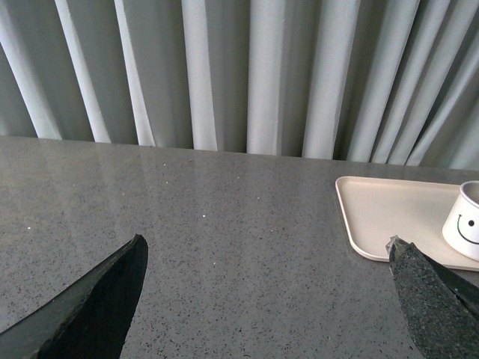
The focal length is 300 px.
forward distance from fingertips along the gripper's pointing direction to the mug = 25.3 centimetres
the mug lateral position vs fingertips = 30.5 centimetres to the right
